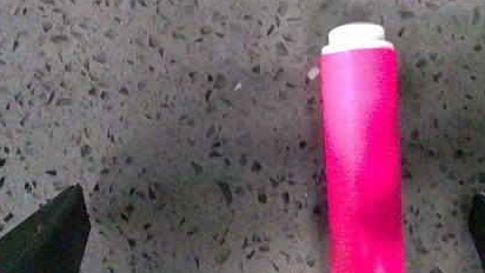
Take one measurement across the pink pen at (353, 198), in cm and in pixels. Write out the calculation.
Physical size ~ 1.4 cm
Edges: (327, 200), (400, 197)
Apparent size = sqrt((400 - 327)**2 + (200 - 197)**2) = 73 px
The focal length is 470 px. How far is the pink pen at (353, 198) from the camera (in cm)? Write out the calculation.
Distance = focal length * physical size / apparent size = 470 * 1.4 / 73 = 9.0 cm
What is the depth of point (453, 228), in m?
0.101
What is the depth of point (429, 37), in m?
0.103
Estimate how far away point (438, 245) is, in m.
0.101
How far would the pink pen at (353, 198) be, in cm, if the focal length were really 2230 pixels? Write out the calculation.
Distance = focal length * physical size / apparent size = 2230 * 1.4 / 73 = 42.8 cm
